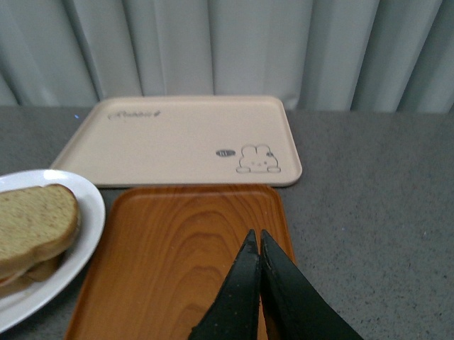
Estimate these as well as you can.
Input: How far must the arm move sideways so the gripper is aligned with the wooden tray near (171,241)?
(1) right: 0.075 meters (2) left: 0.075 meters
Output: 2
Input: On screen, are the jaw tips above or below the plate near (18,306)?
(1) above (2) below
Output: 1
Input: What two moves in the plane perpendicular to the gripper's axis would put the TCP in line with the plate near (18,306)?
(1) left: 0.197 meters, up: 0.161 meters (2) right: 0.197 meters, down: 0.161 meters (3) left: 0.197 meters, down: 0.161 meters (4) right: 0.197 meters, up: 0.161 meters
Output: 3
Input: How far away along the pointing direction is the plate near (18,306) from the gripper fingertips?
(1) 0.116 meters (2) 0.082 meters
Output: 2
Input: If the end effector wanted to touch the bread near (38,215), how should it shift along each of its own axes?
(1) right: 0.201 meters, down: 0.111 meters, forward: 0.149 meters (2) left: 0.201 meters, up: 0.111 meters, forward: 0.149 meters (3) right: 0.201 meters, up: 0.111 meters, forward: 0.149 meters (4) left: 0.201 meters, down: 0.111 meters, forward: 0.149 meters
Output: 4
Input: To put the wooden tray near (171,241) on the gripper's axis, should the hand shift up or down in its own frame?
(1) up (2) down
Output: 2
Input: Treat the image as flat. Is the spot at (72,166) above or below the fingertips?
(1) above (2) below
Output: 1
